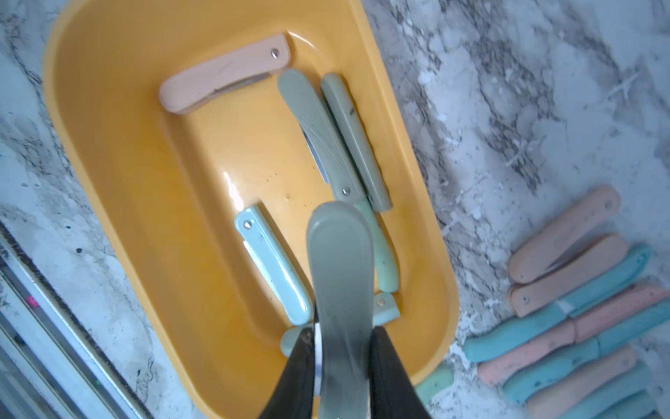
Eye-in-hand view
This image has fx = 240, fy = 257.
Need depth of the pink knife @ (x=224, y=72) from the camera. Roughly 6.6 in from the viewpoint.
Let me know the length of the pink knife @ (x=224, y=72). I'd put the pink knife @ (x=224, y=72) at 3.9 in.
